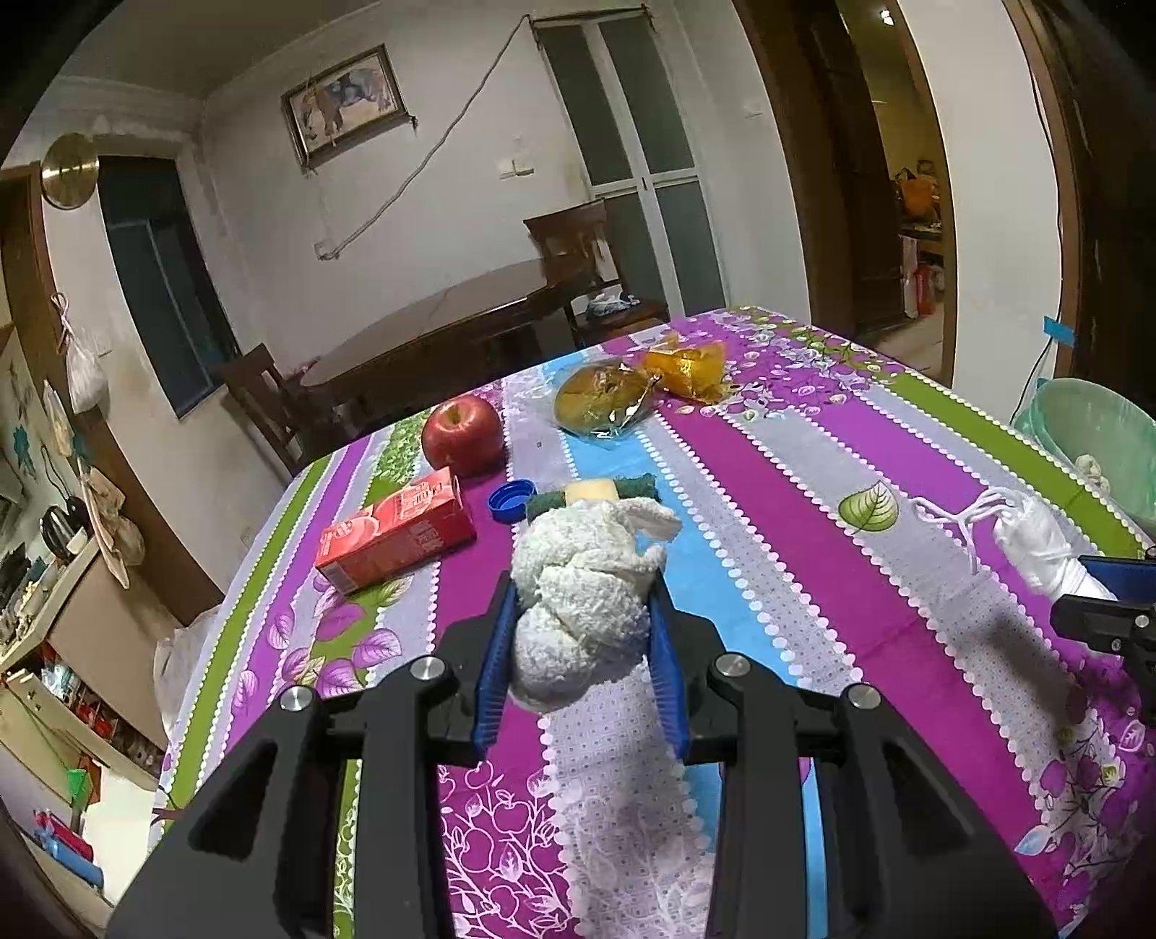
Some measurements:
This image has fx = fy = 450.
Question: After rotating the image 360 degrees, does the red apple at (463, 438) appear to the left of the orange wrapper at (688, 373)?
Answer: yes

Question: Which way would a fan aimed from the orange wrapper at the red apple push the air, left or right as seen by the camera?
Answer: left

